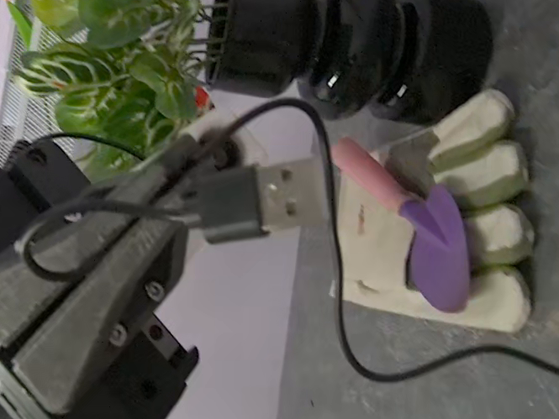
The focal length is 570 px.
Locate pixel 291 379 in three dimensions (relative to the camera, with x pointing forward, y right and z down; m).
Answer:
(0.681, 0.009, 0.185)

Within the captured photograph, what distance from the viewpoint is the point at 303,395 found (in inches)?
25.26

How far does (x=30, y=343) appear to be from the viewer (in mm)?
152

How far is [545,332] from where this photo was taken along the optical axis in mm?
338

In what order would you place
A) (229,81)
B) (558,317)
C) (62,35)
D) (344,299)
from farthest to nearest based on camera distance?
(344,299) > (229,81) > (558,317) > (62,35)

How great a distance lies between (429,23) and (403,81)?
3.8 cm

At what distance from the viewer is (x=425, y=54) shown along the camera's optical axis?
40.7 cm

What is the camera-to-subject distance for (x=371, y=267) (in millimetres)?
514

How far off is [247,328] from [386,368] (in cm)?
28.7

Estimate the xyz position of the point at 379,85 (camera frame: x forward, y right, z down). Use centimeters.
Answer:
(41.0, 6.5, -8.0)

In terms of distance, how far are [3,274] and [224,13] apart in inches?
10.72

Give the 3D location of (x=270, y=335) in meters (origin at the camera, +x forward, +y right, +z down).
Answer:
(0.760, -0.017, 0.154)

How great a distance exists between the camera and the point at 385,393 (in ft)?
1.589

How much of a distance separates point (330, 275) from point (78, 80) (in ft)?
1.218

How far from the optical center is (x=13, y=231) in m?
0.180

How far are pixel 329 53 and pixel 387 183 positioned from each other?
0.122 meters

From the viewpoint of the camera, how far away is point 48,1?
30.3 cm

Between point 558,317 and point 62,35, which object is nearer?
point 62,35

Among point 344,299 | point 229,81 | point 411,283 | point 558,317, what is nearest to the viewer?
point 558,317

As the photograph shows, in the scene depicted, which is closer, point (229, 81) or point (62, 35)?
point (62, 35)

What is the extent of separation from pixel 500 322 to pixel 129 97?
248 mm

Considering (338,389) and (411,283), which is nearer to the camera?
(411,283)

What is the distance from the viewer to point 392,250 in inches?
19.02
